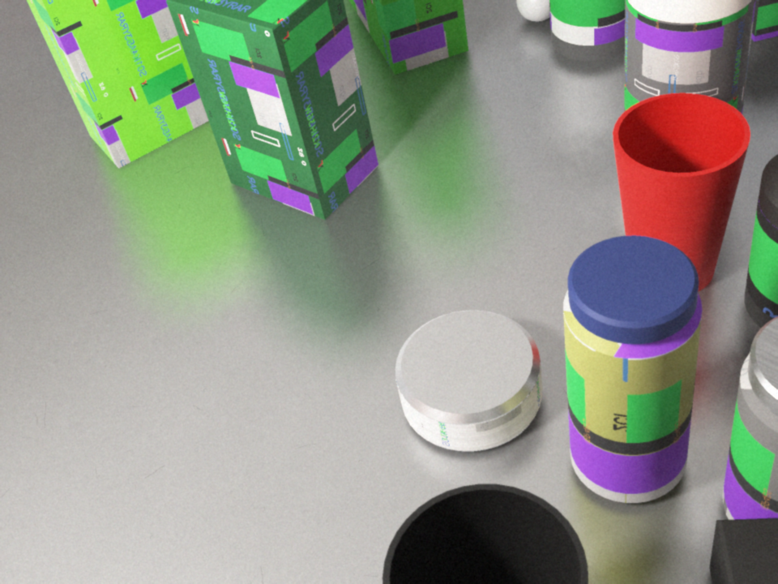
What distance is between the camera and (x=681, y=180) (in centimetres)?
55.3

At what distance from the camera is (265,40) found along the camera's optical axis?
0.636 meters

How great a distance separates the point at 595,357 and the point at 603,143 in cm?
32.9

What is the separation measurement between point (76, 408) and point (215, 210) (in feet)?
0.634

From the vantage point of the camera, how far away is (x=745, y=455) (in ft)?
1.548

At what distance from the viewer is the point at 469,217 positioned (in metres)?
0.718

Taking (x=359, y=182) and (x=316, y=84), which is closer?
(x=316, y=84)

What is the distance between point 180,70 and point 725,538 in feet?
1.820

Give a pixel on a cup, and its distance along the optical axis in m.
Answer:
(681, 148), 0.621 m

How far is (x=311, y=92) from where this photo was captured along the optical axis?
67.6cm

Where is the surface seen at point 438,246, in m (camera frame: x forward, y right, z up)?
(0.703, 0.034, 0.032)

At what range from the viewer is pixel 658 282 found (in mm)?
451

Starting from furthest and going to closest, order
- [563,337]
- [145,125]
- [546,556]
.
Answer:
[145,125] → [563,337] → [546,556]

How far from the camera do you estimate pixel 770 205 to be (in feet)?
1.797

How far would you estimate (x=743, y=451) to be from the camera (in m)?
0.472

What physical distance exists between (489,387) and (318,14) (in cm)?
27.1

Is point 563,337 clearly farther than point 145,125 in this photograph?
No

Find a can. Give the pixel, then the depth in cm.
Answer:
(469, 380), 57.4 cm

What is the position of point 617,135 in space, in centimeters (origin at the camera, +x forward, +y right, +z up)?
(58.3, 13.3, 9.1)
